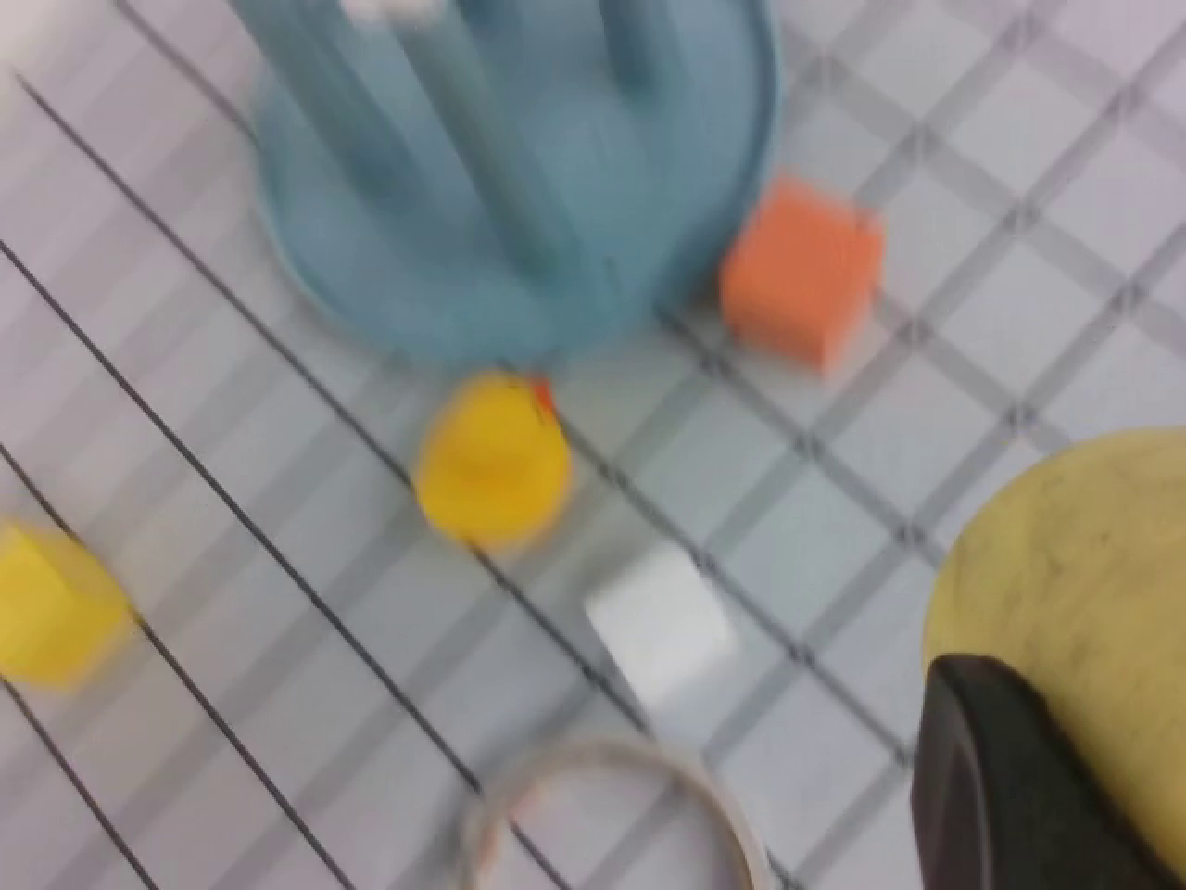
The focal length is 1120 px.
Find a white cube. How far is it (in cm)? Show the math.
Location: (662, 623)
Edges: (612, 658), (714, 590)
Apparent size = sqrt((714 - 612)**2 + (658 - 590)**2) = 123 px
True size ~ 3.5 cm
Distance = focal length * true size / apparent size = 1120 * 3.5 / 123 = 31.9 cm
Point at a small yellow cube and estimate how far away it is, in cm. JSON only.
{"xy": [58, 601], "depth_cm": 35.5}
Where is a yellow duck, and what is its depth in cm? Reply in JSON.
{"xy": [492, 464], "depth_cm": 34.8}
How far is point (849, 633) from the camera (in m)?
0.341
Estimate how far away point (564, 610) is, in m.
0.359
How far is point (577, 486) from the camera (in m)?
0.370
